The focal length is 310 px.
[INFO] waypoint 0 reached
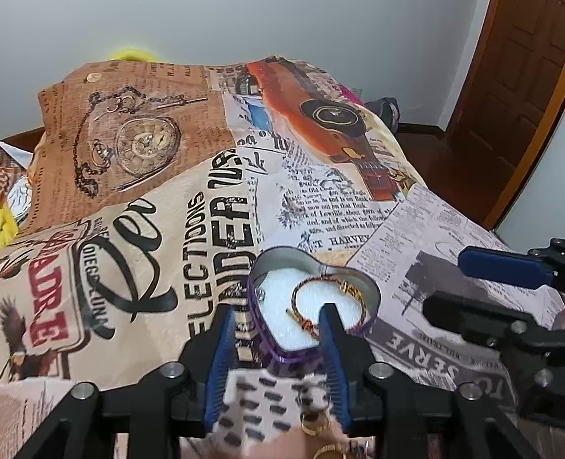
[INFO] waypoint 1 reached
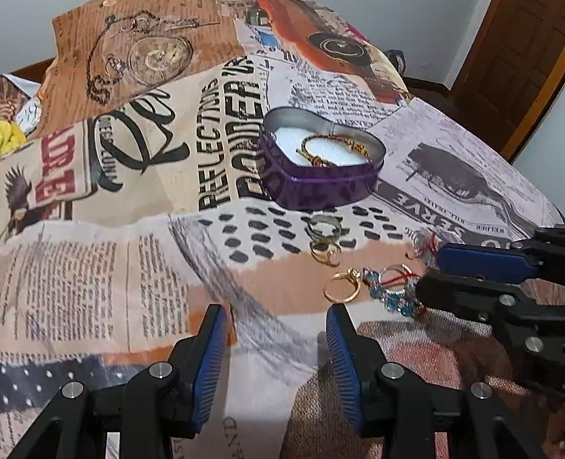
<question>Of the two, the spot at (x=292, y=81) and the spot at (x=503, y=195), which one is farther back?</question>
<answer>The spot at (x=292, y=81).</answer>
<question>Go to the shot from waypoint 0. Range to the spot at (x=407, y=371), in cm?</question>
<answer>Roughly 19.5cm.</answer>
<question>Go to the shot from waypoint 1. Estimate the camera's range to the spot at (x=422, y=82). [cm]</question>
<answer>Roughly 186.9cm.</answer>
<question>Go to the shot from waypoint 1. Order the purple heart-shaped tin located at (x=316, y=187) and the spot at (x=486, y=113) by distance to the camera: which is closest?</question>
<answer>The purple heart-shaped tin located at (x=316, y=187).</answer>
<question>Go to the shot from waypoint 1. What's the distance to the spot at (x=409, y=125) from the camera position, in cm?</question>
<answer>Roughly 33.3cm.</answer>
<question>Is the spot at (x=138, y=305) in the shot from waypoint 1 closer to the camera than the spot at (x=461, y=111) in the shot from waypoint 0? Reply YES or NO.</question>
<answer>YES.</answer>
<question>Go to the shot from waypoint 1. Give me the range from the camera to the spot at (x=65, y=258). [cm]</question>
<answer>Roughly 15.3cm.</answer>
